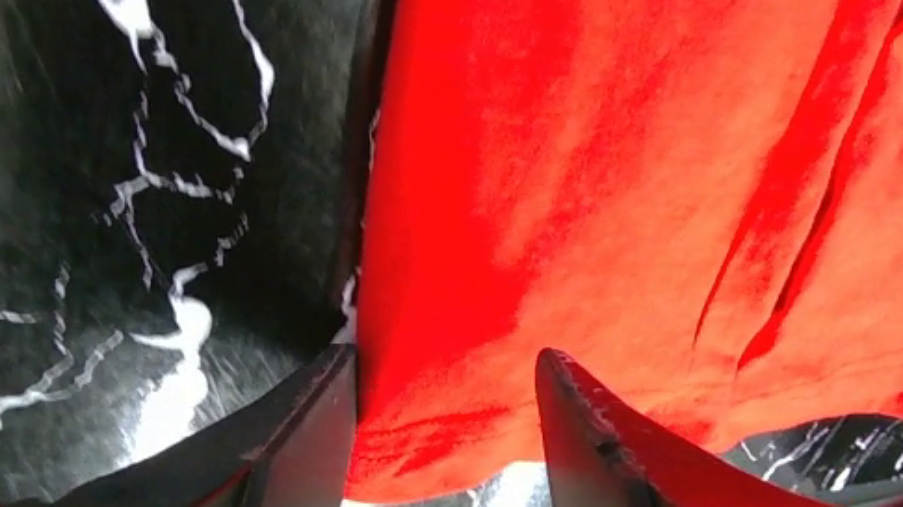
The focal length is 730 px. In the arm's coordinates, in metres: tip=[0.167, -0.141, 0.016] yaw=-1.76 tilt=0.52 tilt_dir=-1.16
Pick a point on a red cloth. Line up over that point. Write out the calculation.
Red cloth: at (710, 143)
Spot straight below the gripper: (431, 351)
Gap right in the picture ≈ 0.070 m
Gap up in the picture ≈ 0.034 m
Picture right, in the arm's axes = (cos(yaw), sin(yaw)) = (cos(-1.76), sin(-1.76)) = (-0.188, -0.982)
Picture up, in the arm's axes = (-sin(yaw), cos(yaw)) = (0.982, -0.188)
Move = gap right × picture right + gap up × picture up = 0.070 × (-0.188, -0.982) + 0.034 × (0.982, -0.188) = (0.020, -0.075) m
Target = tip + move = (0.167, -0.141) + (0.020, -0.075) = (0.187, -0.216) m
Length of the move = √(0.020² + (-0.075)²) = 0.078 m
Lined up already (within 0.02 m)? 0.078 ≥ 0.02, so no
